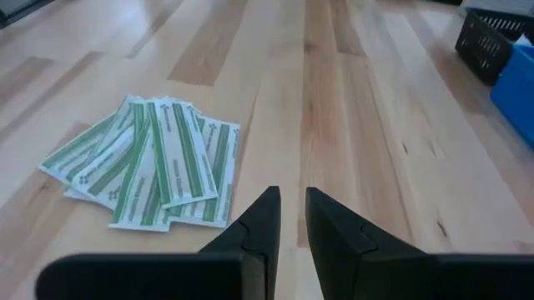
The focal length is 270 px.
Are the gripper fingertips closer than 13 centimetres to the blue basket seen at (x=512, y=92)?

No.

Is my end effector aligned on the green-printed packet seen at (x=186, y=182) inside 3 centimetres?

No.

how far ahead of the gripper tips is the green-printed packet seen at (x=186, y=182) along its axis
(in cm) Roughly is fine.

7 centimetres.

